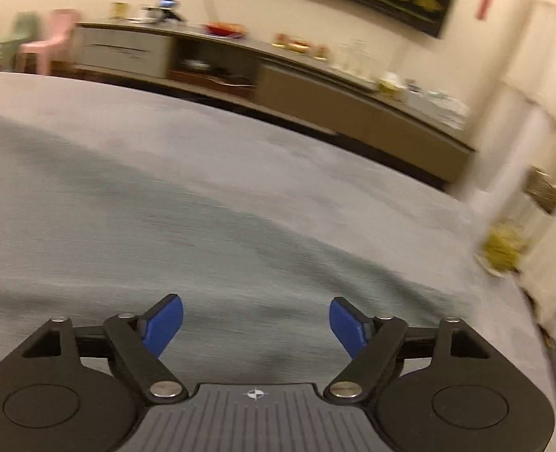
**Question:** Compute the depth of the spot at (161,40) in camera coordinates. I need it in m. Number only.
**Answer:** 1.241

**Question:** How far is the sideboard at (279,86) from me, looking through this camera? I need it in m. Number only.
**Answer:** 1.331

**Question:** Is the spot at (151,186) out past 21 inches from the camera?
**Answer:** No

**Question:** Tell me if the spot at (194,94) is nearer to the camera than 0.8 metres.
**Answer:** No

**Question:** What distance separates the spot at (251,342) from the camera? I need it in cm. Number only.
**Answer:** 18.1

